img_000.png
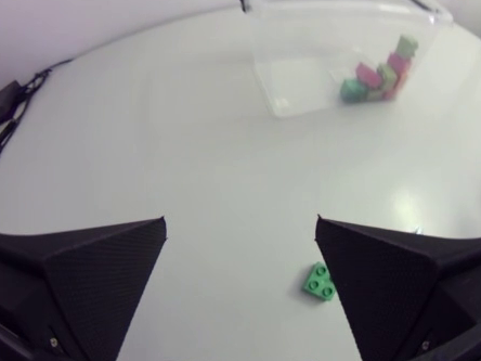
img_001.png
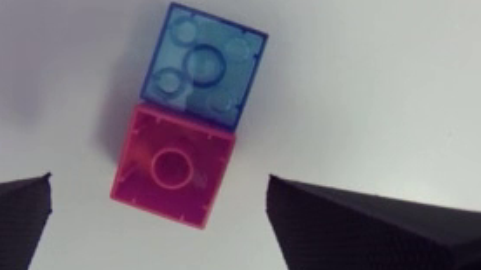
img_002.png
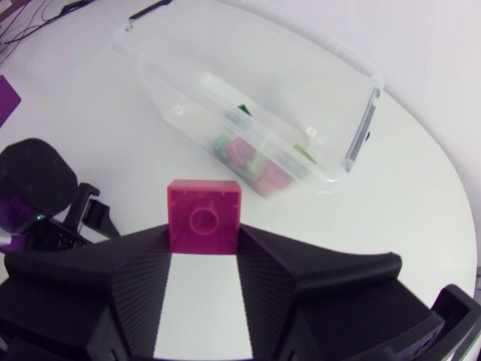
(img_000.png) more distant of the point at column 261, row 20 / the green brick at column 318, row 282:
the green brick at column 318, row 282
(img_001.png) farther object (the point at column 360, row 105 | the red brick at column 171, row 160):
the point at column 360, row 105
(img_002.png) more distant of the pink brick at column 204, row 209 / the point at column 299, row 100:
the point at column 299, row 100
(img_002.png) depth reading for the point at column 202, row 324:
27 cm
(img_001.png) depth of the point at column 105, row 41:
13 cm
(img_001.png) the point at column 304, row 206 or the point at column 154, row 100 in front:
the point at column 304, row 206
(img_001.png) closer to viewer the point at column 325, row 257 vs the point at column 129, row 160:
the point at column 325, row 257
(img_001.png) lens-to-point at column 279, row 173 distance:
14 cm
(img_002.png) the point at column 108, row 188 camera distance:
31 cm
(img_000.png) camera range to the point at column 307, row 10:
17 cm
